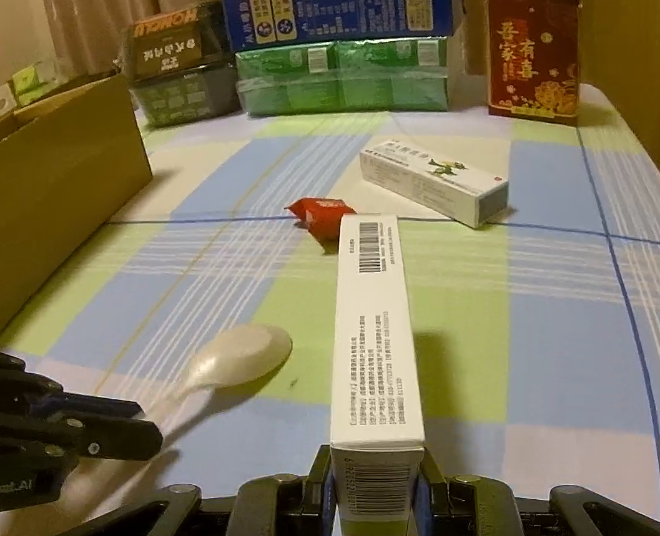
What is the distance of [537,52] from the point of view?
427mm

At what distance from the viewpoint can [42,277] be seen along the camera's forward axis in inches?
13.99

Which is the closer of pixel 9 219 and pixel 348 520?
pixel 348 520

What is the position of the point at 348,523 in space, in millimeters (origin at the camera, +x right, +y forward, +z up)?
(4, 122, -75)

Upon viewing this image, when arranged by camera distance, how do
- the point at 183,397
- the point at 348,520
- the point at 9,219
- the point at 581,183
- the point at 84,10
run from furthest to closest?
the point at 84,10 → the point at 581,183 → the point at 9,219 → the point at 183,397 → the point at 348,520

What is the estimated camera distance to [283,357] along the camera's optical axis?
0.796 feet

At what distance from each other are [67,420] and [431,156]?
312 millimetres

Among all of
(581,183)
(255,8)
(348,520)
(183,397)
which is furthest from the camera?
(255,8)

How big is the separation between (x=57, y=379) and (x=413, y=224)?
26.5 centimetres

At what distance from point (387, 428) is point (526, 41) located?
1.540ft

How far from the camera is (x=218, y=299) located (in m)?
0.298

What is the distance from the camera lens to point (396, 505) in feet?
0.373

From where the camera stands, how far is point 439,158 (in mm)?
359

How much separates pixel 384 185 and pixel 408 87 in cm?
20.6

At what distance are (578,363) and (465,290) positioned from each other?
0.081 m

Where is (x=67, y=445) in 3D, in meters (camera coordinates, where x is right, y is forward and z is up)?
(-0.098, 0.142, -0.060)

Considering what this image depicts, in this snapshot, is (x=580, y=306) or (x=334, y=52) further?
(x=334, y=52)

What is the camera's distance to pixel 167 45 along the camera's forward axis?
0.571m

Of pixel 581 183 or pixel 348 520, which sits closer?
pixel 348 520

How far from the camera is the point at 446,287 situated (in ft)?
0.893

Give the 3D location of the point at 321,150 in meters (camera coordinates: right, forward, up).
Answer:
(-0.010, 0.476, 0.123)

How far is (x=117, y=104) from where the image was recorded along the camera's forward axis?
1.389ft

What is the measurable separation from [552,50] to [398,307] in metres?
0.427
